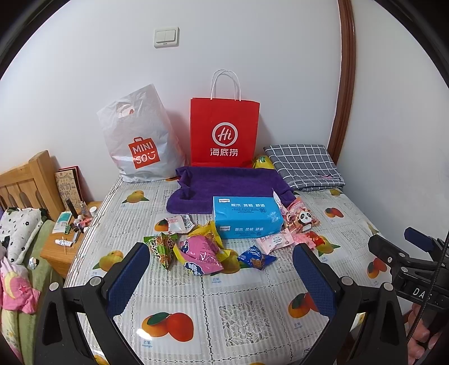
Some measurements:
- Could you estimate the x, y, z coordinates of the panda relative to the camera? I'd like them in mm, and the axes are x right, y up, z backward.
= (201, -60, -394)
